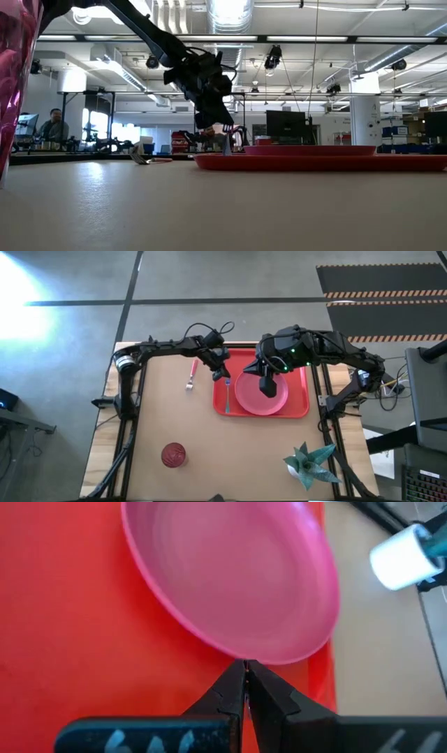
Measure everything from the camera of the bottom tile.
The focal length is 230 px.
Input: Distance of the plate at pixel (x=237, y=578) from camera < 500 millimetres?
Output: Yes
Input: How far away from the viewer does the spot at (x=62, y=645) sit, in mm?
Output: 147
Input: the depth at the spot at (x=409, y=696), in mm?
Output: 361
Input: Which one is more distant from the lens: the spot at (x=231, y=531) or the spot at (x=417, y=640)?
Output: spot at (x=417, y=640)
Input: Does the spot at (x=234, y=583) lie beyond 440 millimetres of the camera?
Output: No
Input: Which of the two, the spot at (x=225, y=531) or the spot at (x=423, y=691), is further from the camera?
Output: spot at (x=423, y=691)
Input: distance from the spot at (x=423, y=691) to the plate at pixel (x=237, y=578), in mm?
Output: 398
